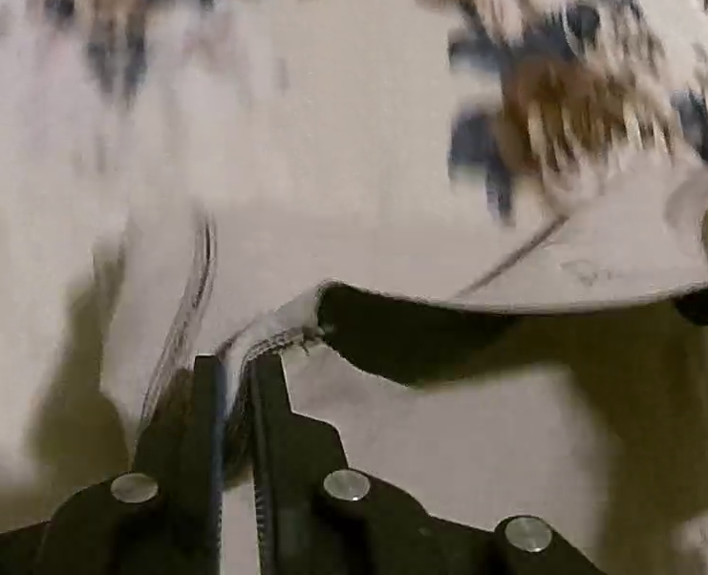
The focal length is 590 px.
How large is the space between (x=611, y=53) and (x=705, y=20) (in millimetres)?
188

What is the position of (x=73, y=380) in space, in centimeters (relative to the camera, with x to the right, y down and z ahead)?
(-10.7, 3.9, 20.7)

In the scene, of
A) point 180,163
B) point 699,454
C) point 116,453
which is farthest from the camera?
point 699,454

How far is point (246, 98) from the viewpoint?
265mm

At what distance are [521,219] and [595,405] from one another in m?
0.105

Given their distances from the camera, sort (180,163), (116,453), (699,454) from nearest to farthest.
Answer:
(116,453)
(180,163)
(699,454)

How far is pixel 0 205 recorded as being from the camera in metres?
0.212

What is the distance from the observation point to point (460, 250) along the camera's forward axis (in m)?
0.273

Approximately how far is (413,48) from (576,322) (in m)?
0.172

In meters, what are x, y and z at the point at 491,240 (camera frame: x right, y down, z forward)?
(0.068, -0.022, 0.283)

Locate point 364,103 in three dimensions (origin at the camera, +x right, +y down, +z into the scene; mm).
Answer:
(7, -92, 285)

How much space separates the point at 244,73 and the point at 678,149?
300mm

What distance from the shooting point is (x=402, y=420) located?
0.241 m

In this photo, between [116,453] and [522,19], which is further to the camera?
[522,19]

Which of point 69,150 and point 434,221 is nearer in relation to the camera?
point 69,150

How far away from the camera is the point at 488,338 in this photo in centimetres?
26.1

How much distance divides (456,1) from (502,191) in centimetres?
13.0

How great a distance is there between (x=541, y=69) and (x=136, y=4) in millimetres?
241

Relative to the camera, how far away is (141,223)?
23.2cm

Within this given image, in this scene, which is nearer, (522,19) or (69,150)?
(69,150)

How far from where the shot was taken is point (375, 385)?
0.776 feet

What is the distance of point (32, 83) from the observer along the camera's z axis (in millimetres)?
230

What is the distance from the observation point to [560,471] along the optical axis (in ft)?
0.880
